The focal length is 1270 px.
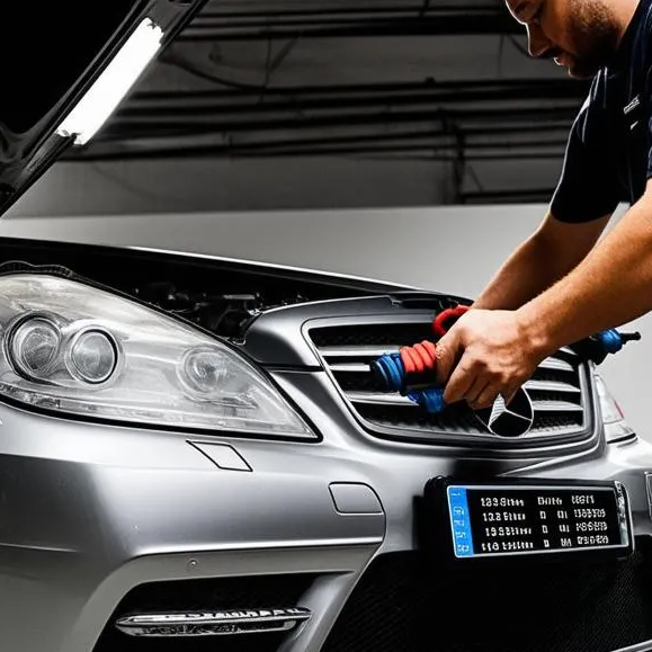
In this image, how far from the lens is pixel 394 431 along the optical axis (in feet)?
6.68

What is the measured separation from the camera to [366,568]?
1.87m

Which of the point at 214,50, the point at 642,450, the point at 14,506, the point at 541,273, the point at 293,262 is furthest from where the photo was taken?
the point at 214,50

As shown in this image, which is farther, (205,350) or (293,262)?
(293,262)

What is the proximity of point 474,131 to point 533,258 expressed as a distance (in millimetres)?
6710

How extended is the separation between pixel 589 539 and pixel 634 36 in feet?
2.98

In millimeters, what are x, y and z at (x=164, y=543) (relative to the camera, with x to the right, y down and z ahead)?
(-211, 286, 1713)

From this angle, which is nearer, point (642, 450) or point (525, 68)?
point (642, 450)

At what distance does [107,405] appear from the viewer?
1.81 metres

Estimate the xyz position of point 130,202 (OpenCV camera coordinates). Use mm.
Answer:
(-1392, -886, 9128)

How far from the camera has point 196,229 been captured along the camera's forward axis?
23.8ft

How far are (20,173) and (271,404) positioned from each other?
123 cm

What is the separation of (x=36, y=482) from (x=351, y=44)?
7103mm

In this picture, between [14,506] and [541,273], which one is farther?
[541,273]

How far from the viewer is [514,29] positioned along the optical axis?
25.3 ft

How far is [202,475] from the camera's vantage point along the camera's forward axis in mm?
1768

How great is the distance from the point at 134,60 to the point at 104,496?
1554mm

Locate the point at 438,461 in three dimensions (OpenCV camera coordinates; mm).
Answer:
(178, 213, 2010)

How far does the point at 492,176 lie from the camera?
29.1 feet

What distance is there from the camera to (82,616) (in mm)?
1701

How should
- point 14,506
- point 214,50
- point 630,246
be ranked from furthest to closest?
point 214,50, point 14,506, point 630,246

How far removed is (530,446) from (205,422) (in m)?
0.66

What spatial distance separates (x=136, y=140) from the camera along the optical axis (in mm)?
8935
